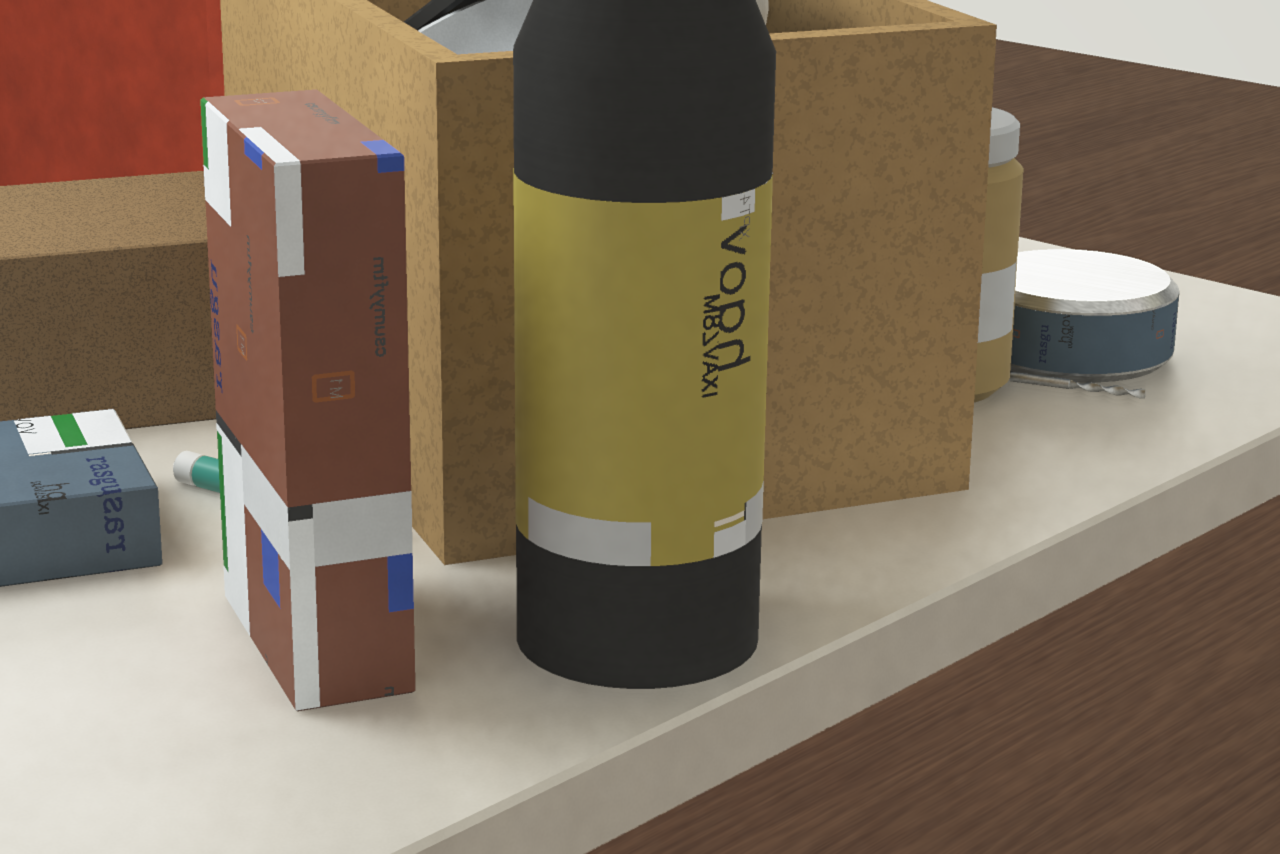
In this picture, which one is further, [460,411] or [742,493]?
[460,411]

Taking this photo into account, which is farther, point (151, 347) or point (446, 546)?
point (151, 347)

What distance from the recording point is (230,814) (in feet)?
2.185

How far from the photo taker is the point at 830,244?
2.773 feet

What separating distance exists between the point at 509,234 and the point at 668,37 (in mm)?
137

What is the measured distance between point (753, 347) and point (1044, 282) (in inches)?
13.17

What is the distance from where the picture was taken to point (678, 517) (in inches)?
28.51

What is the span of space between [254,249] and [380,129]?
147 millimetres

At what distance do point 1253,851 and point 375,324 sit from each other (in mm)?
1862

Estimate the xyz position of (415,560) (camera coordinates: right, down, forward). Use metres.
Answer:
(-0.076, 0.045, 0.832)

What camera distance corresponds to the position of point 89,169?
7.434ft

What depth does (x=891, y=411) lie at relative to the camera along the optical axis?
2.875 feet

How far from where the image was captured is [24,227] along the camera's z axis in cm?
95.0

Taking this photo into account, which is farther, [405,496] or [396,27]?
[396,27]

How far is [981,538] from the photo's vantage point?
856mm

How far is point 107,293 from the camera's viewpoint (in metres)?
0.929

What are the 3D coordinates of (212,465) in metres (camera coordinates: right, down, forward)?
(-0.153, 0.014, 0.884)
